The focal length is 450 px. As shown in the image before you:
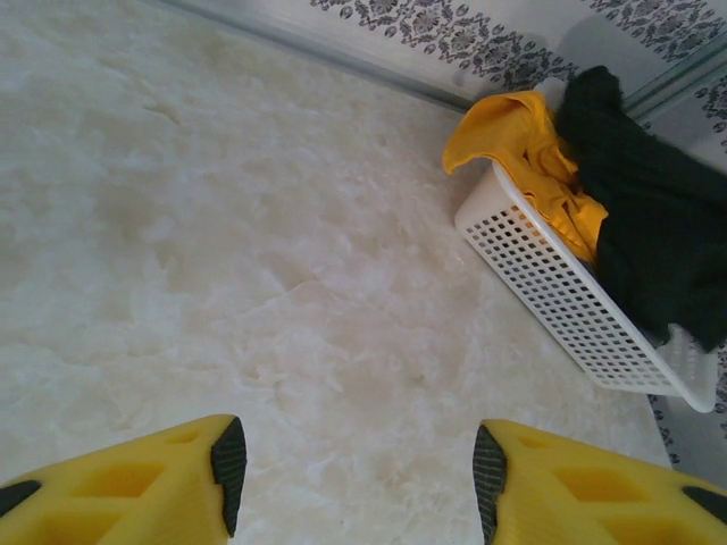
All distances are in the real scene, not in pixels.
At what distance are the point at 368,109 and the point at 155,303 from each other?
1.049 feet

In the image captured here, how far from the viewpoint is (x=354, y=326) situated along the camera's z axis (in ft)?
1.249

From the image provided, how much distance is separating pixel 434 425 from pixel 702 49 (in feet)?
2.066

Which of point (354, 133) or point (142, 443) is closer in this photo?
point (142, 443)

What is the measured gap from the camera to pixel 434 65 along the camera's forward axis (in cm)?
55.7

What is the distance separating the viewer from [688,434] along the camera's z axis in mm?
609

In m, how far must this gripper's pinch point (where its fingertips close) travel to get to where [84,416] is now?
0.232

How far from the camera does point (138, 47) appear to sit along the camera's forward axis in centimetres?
36.7

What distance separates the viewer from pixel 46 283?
27.0 cm

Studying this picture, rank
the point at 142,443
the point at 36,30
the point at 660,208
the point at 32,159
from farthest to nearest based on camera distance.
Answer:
the point at 660,208, the point at 36,30, the point at 32,159, the point at 142,443

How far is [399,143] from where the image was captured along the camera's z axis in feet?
1.652

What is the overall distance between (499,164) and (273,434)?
0.290 metres

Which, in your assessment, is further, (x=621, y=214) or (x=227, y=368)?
(x=621, y=214)

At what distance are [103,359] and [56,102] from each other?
0.620 feet

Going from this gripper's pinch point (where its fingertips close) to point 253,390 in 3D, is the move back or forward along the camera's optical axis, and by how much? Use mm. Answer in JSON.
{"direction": "forward", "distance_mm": 221}

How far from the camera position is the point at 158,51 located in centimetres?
37.6

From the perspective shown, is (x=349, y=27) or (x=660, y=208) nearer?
(x=660, y=208)

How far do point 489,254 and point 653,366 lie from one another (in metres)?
0.192

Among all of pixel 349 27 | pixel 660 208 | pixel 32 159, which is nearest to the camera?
pixel 32 159

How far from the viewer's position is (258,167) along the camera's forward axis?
38.8 cm

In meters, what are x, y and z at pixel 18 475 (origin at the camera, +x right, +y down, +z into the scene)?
(-0.177, 0.105, 0.232)

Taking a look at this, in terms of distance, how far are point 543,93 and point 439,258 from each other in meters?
0.234

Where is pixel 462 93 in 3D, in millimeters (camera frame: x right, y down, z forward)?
(146, -249, 606)

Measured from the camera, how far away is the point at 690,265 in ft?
1.278

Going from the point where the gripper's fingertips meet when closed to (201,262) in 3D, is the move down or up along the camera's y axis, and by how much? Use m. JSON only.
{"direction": "up", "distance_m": 0.044}

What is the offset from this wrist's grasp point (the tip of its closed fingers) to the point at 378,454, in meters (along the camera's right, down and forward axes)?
(0.017, 0.105, 0.255)

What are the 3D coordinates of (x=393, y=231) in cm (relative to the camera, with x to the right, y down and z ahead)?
(3.7, -4.5, 44.7)
